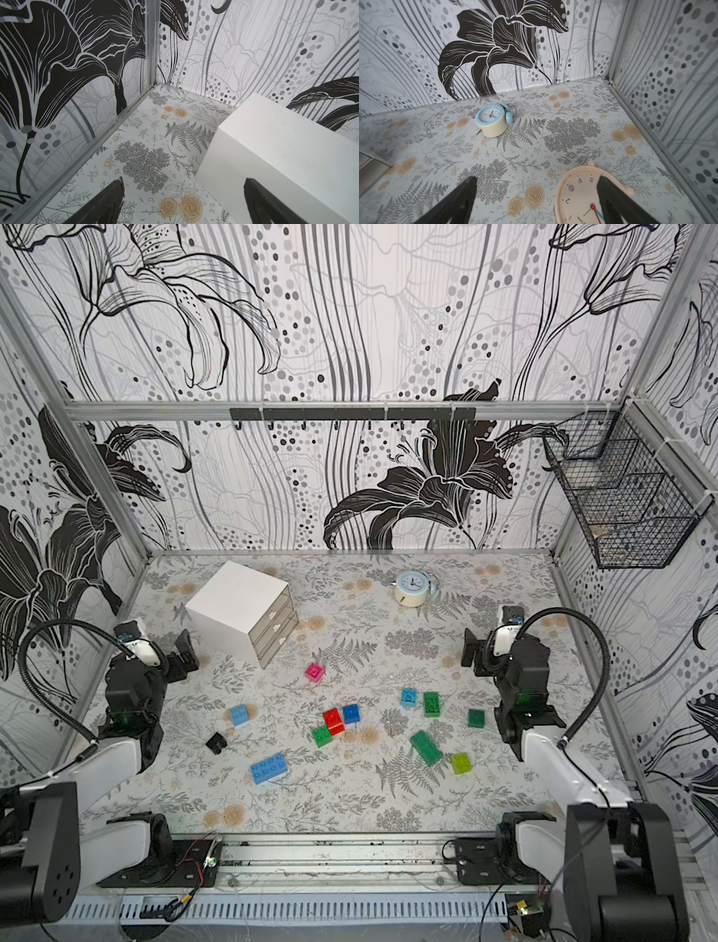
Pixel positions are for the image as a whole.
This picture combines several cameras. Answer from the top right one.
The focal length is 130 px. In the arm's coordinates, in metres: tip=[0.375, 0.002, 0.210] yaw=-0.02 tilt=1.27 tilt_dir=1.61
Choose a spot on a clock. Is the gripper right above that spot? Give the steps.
Clock: pixel (576, 194)
Spot straight below the gripper: (554, 222)
Error right in the picture ≈ 0.043 m
Error up in the picture ≈ 0.033 m
Picture right, in the arm's axes = (cos(yaw), sin(yaw)) = (cos(-0.02), sin(-0.02)) = (1.000, -0.020)
Picture up, in the arm's axes = (-sin(yaw), cos(yaw)) = (0.020, 1.000)
Move = error right × picture right + error up × picture up = 0.043 × (1.000, -0.020) + 0.033 × (0.020, 1.000) = (0.044, 0.032) m
Target = tip + move = (0.375, 0.002) + (0.044, 0.032) = (0.419, 0.034) m
Distance to move = √(0.044² + 0.032²) = 0.054 m
Lined up (within 0.02 m)? 0.054 ≥ 0.02, so no
